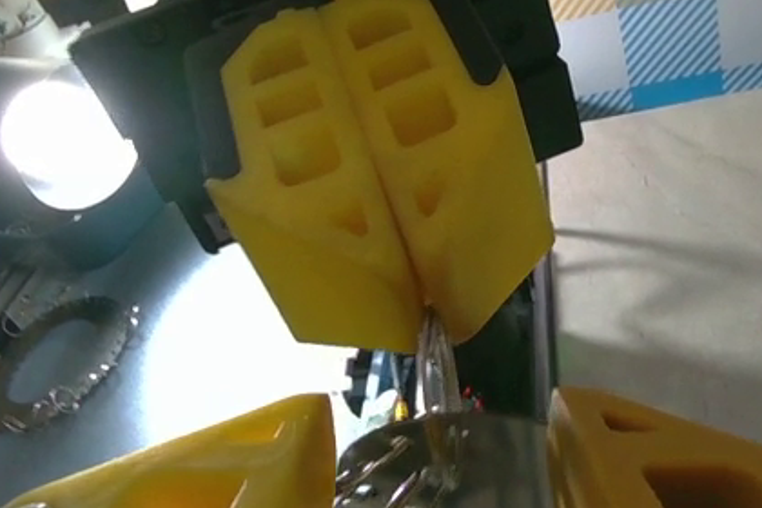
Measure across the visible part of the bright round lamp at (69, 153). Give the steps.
Actual size ≈ 11.8 cm
Edges: (21, 89), (103, 198)
Size in the image = sqrt((103 - 21)^2 + (198 - 89)^2) = 136 px
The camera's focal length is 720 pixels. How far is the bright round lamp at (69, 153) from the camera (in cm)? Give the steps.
Distance = focal length * actual size / size in the image = 720 * 11.8 / 136 = 62.5 cm
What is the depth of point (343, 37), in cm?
12.3
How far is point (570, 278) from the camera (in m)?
0.525
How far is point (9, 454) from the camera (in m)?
0.550
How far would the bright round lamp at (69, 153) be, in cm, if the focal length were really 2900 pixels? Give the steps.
Distance = focal length * actual size / size in the image = 2900 * 11.8 / 136 = 251.6 cm
